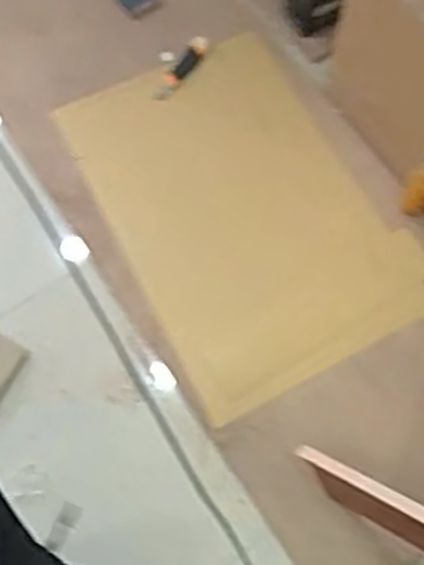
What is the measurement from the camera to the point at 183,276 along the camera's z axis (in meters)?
1.571

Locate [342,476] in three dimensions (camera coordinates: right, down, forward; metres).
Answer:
(0.202, 0.298, 1.289)

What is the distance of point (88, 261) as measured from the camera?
1571 mm

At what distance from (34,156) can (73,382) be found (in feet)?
1.545

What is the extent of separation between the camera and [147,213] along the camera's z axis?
161.2 centimetres

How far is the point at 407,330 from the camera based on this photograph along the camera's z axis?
1538mm

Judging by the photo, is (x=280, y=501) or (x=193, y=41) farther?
(x=193, y=41)

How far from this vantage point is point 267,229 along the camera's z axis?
1.611 metres

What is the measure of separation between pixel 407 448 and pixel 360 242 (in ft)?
1.290

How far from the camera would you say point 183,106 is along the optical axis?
1673 mm

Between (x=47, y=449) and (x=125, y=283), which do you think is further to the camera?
(x=125, y=283)

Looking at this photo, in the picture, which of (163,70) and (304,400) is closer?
(304,400)

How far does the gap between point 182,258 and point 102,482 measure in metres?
0.438

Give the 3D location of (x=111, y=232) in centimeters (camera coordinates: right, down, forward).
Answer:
(-19.5, -9.9, 159.6)

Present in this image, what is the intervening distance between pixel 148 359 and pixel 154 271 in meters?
0.178

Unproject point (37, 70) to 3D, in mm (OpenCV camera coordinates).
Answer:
(-368, -447, 1714)

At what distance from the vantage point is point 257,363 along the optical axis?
1.498 meters

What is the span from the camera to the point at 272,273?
1578 millimetres

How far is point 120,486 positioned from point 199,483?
13.2 centimetres

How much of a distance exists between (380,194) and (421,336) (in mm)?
288

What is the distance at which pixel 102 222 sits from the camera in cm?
160.8
